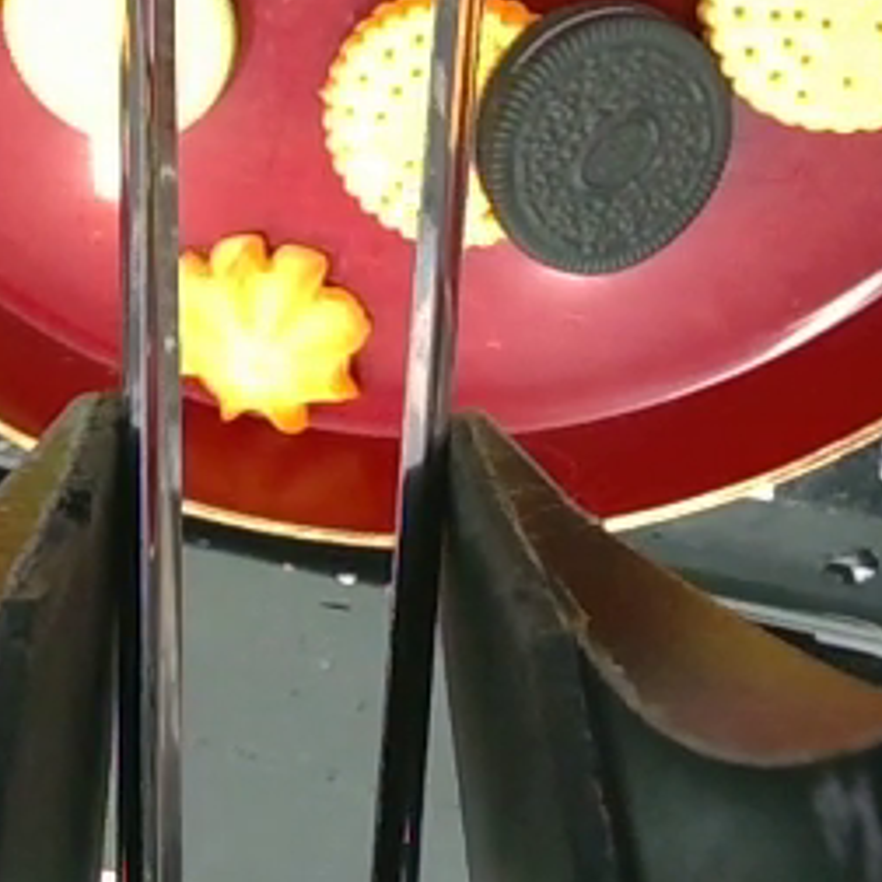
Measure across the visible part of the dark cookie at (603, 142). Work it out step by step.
Physical size ≈ 4.7 cm
Endpoints: (603, 5), (603, 274)
Apparent size = 274 - 5 = 269 px
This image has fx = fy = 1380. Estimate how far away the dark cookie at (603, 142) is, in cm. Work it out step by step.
Depth = focal length · physical size / apparent size = 1380 · 4.7 / 269 = 24.1 cm
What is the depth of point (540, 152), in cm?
22.9
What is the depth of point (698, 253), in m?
0.260
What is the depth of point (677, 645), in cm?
8.3
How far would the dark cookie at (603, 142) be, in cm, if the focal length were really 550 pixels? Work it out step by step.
Depth = focal length · physical size / apparent size = 550 · 4.7 / 269 = 9.6 cm
